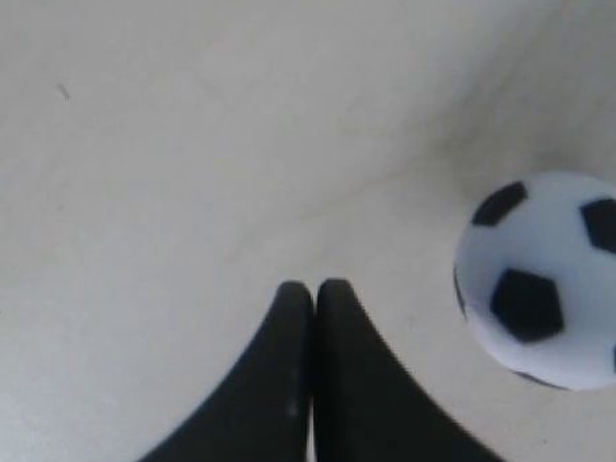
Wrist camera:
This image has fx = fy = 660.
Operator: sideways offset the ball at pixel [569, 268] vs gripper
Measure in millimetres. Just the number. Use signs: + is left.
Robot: -37
